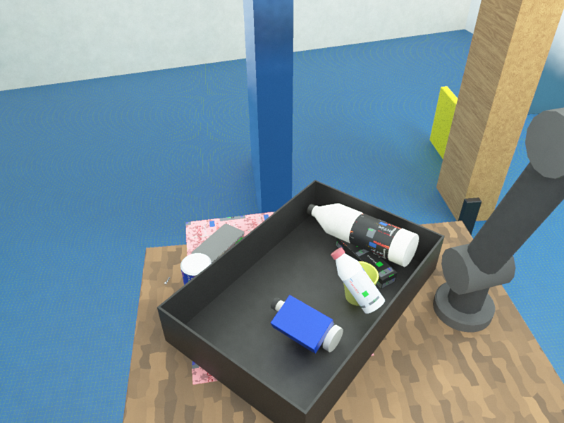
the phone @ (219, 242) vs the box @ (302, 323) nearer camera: The box.
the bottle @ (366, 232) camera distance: 1.3 m.
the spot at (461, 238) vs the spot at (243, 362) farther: The spot at (461, 238).
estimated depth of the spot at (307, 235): 1.4 m.
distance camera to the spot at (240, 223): 1.5 m.
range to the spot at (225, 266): 1.2 m.
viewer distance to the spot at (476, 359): 1.1 m.
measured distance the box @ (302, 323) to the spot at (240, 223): 0.5 m.
